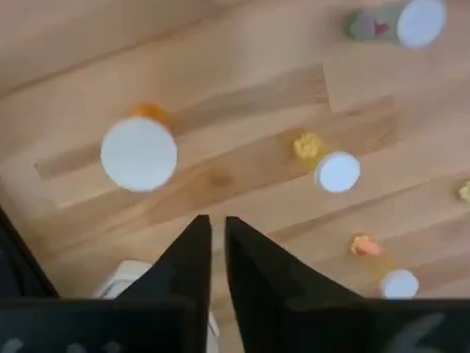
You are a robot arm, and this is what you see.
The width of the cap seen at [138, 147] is 4.5 centimetres.
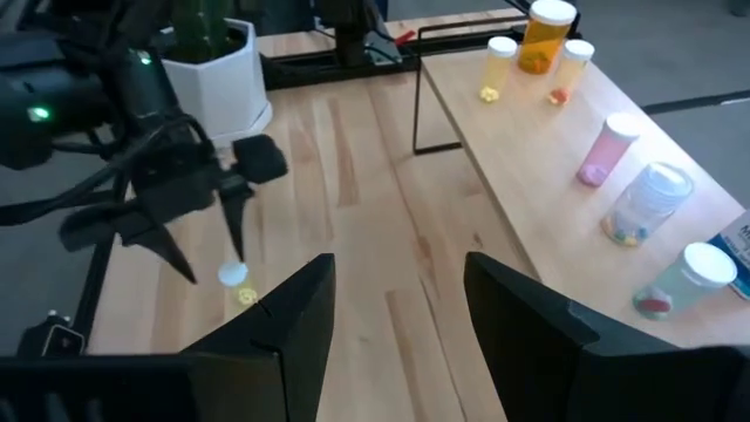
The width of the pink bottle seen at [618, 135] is 2.4 centimetres.
